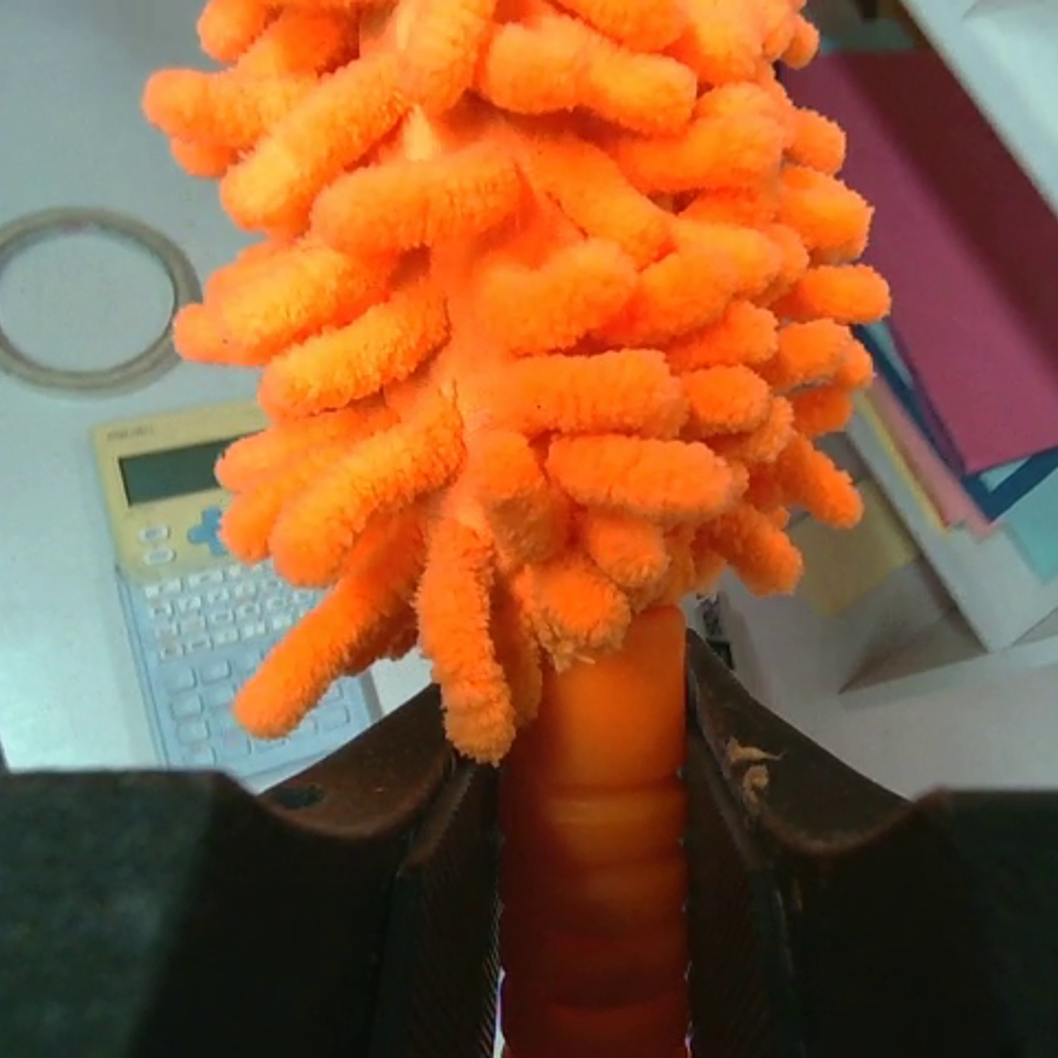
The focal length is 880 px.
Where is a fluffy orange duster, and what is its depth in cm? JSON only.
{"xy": [547, 296], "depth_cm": 8.2}
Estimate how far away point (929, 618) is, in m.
0.482
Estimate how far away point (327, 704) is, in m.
0.362
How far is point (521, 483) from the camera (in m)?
0.084
